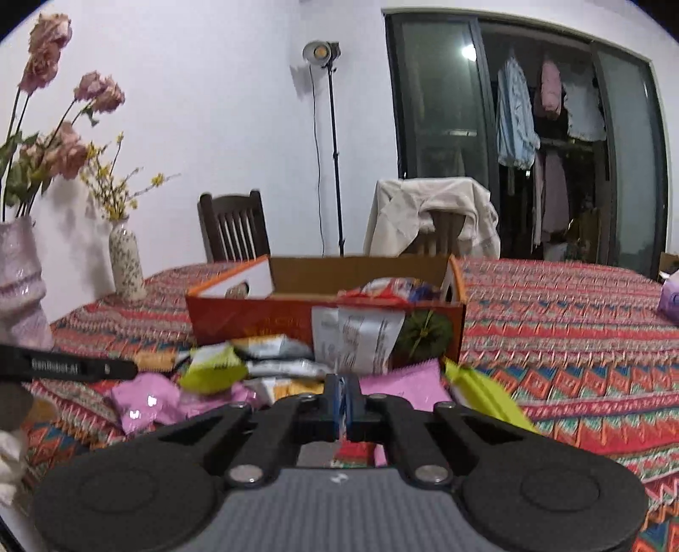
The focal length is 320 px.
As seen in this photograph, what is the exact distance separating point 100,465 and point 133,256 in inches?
26.89

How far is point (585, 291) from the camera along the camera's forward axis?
0.480 meters

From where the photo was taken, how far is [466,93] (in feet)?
5.489

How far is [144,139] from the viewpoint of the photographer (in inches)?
27.22

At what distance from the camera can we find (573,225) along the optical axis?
2.922 meters

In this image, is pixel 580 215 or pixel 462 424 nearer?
pixel 462 424

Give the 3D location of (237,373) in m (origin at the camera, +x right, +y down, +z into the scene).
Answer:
(-0.080, 0.052, 0.234)

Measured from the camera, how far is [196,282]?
707 mm

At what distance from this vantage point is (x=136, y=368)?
21.6 cm

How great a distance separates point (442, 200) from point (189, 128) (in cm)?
100.2

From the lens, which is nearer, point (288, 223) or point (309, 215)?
point (288, 223)

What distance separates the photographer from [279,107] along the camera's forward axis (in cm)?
143.1

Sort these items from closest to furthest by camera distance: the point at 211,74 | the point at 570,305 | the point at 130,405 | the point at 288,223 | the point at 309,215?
1. the point at 130,405
2. the point at 570,305
3. the point at 211,74
4. the point at 288,223
5. the point at 309,215

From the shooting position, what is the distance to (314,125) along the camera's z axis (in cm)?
176.5

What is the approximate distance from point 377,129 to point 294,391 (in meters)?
1.972

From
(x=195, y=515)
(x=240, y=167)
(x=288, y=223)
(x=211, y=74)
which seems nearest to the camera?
(x=195, y=515)

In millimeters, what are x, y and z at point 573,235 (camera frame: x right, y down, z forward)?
(2793, -858, 2964)

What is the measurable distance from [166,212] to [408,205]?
0.915m

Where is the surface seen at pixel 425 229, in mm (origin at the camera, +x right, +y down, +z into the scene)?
(347, -315, 1244)

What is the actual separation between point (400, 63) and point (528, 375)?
2.210 m

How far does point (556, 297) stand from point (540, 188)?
2.889m

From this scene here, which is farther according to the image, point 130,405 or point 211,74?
point 211,74

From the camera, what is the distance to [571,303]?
42.8 cm
